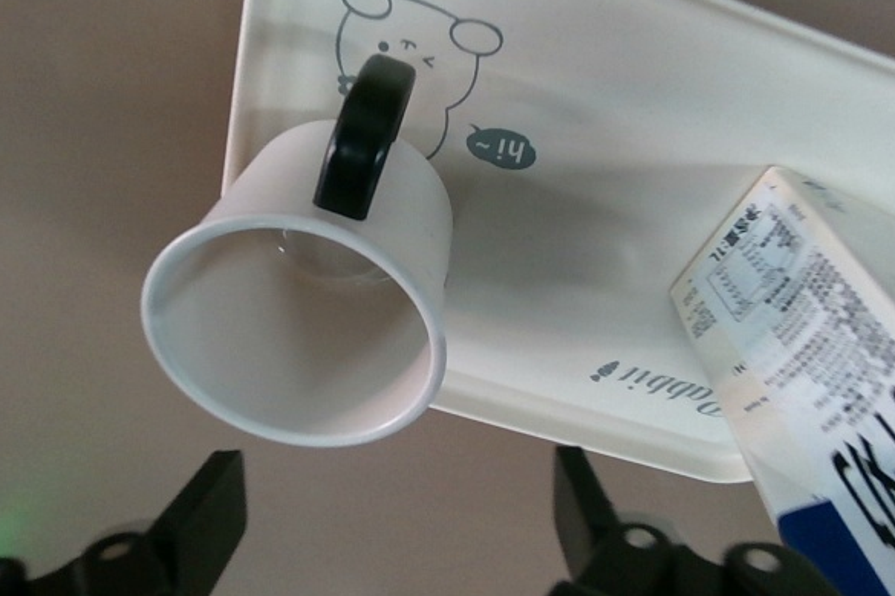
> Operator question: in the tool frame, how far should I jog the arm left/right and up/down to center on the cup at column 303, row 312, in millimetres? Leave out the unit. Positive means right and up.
[-47, 25]
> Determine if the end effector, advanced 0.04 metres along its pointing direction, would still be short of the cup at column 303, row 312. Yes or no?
Yes
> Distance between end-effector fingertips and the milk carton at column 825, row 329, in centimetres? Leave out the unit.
13.8
